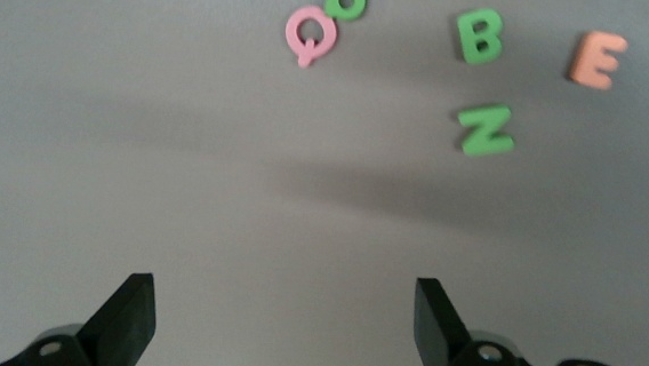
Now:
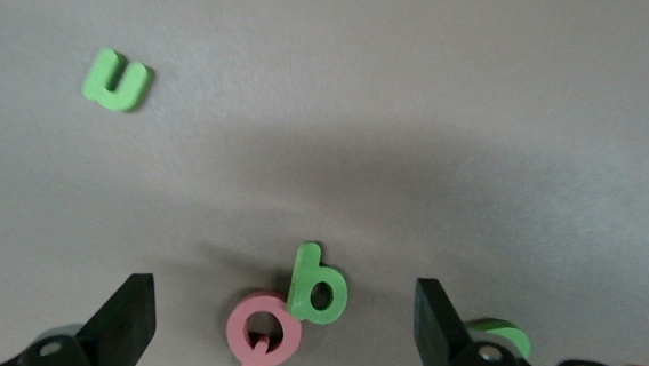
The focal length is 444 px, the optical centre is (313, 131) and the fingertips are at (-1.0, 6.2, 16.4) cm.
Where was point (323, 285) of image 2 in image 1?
out of view
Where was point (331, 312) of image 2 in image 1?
[354, 11]
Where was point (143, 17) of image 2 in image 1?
out of view
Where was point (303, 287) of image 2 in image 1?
out of view
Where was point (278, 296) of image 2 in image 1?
[317, 6]
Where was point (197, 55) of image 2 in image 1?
out of view
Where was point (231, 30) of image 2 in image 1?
out of view
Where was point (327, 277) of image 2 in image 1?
out of view
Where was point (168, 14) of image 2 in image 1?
out of view
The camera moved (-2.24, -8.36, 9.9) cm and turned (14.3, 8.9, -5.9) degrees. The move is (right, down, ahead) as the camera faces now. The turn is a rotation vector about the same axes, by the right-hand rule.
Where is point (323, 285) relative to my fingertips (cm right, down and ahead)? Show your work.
In image 1: out of view, so can't triangulate
Depth: about 20.2 cm
Right of the camera = (x - centre x) * depth / focal length = (323 - 313) * 20.2 / 444 = 0.5 cm
Down from the camera = (y - centre y) * depth / focal length = (285 - 131) * 20.2 / 444 = 7.0 cm
From the fingertips = (right, down, depth) - fingertips = (0.5, 7.0, 20.2) - (-1.0, 6.2, 16.4) = (1.5, 0.8, 3.8) cm
Between the fingers? no
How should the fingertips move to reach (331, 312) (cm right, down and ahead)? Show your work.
In image 1: (354, 11)
Lens distortion: small
Without the rotation = (354, 11) rotated by (-14.3, -8.9, 5.9) degrees = (290, 126)
Disparity in y = 126 - 312 = -186 px
Pixels from centre = 126 - 131 = -5 px
Depth = (focal length * move down - pixels from centre * move ahead) / disparity = (444 * (-8.36) - (-5) * 9.9) / (-186) = (-3711.84 - (-49.5)) / (-186) = -3662.34 / (-186) = 19.7 cm
Right of the camera = (x - centre x) * depth / focal length = (331 - 313) * 19.7 / 444 = 0.8 cm
Down from the camera = (y - centre y) * depth / focal length = (312 - 131) * 19.7 / 444 = 8.0 cm
From the fingertips = (right, down, depth) - fingertips = (0.8, 8.0, 19.7) - (-1.0, 6.2, 16.4) = (1.8, 1.8, 3.3) cm
Between the fingers? no
